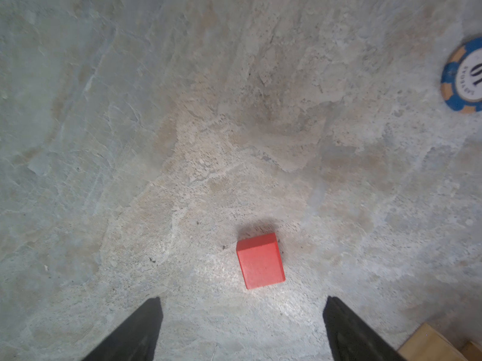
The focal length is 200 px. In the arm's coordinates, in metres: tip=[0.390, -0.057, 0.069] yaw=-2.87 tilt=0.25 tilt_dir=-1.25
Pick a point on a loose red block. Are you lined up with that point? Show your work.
Loose red block: pixel (261, 261)
Spot straight below the gripper: (242, 254)
Gap right in the picture ~ 0.013 m
Gap up in the picture ~ -0.005 m
Picture right, in the arm's axes = (cos(yaw), sin(yaw)) = (cos(-2.87), sin(-2.87)) = (-0.963, -0.268)
Picture up, in the arm's axes = (-sin(yaw), cos(yaw)) = (0.268, -0.963)
Move = gap right * picture right + gap up * picture up = 0.013 * (-0.963, -0.268) + (-0.005) * (0.268, -0.963) = (-0.014, 0.001) m
New position = tip + move = (0.390, -0.057) + (-0.014, 0.001) = (0.376, -0.056) m
Distance to move = sqrt((-0.014)**2 + 0.001**2) = 0.014 m
Lined up (within 0.02 m)? 0.014 < 0.02, so yes
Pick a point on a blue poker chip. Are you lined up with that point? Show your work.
Blue poker chip: pixel (477, 73)
Spot straight below the gripper: (242, 254)
Gap right in the picture ~ 0.144 m
Gap up in the picture ~ 0.109 m
Picture right, in the arm's axes = (cos(yaw), sin(yaw)) = (cos(-2.87), sin(-2.87)) = (-0.963, -0.268)
Picture up, in the arm's axes = (-sin(yaw), cos(yaw)) = (0.268, -0.963)
Move = gap right * picture right + gap up * picture up = 0.144 * (-0.963, -0.268) + 0.109 * (0.268, -0.963) = (-0.109, -0.144) m
New position = tip + move = (0.390, -0.057) + (-0.109, -0.144) = (0.281, -0.201) m
Distance to move = sqrt((-0.109)**2 + (-0.144)**2) = 0.181 m
Lined up (within 0.02 m)? 0.181 >= 0.02, so no
